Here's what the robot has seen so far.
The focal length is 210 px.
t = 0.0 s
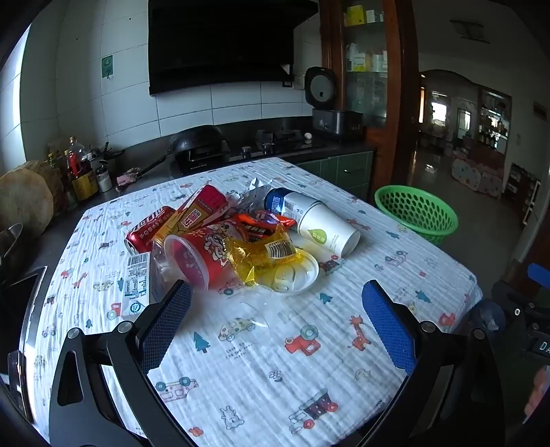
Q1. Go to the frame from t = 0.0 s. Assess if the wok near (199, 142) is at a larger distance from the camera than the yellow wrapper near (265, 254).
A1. yes

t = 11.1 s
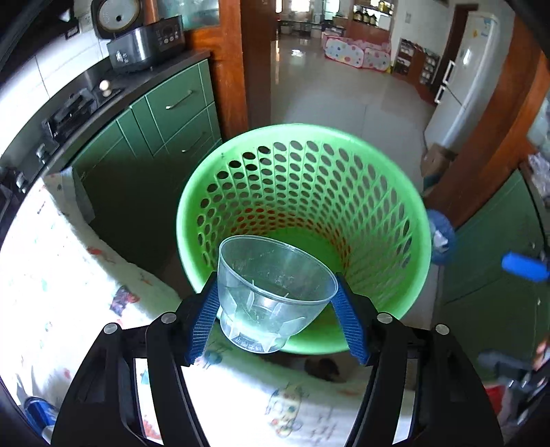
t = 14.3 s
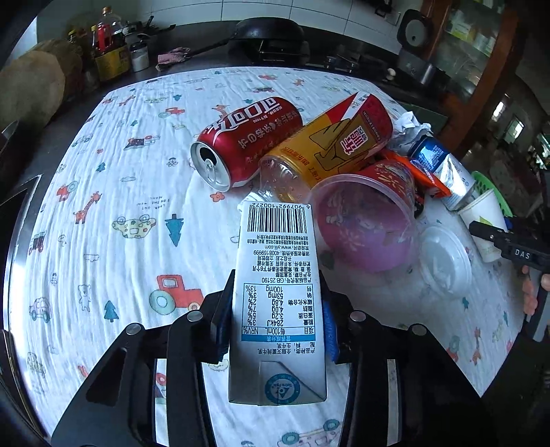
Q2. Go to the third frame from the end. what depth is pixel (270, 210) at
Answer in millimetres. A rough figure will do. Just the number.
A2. 405

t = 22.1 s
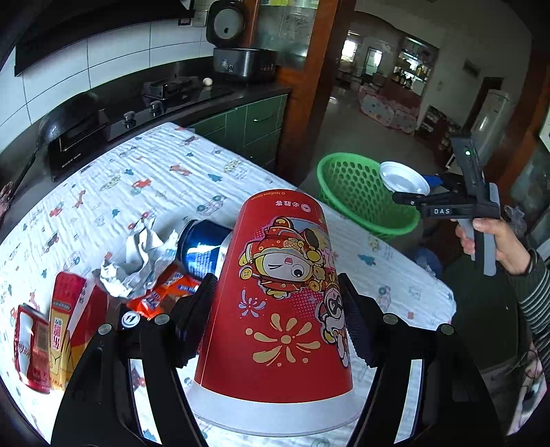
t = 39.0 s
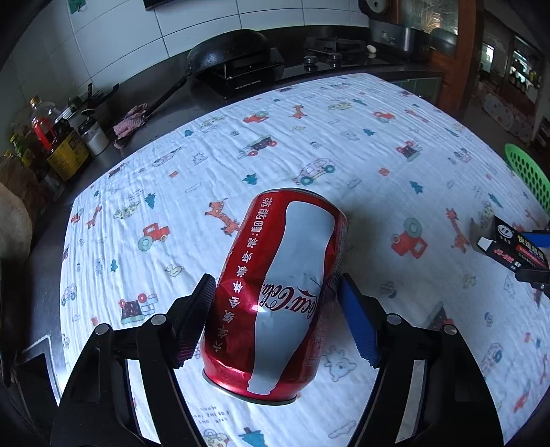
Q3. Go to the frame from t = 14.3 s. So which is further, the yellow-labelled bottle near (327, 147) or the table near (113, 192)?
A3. table

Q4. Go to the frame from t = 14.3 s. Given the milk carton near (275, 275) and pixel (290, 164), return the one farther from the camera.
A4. pixel (290, 164)

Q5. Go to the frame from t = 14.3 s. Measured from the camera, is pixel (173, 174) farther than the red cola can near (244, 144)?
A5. yes

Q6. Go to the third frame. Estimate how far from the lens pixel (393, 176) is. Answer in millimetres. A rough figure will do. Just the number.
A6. 145

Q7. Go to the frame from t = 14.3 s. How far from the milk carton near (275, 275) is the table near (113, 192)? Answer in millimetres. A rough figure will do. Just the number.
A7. 214

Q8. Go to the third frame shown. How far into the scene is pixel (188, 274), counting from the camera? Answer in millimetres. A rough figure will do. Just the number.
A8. 157

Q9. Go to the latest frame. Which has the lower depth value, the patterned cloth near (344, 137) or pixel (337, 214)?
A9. pixel (337, 214)

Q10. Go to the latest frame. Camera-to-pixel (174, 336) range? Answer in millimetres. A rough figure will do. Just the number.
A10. 67

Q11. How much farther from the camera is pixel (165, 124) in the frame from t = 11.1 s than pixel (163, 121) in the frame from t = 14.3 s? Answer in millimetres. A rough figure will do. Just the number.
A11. 348

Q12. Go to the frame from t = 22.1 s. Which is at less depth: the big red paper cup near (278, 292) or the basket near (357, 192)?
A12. big red paper cup

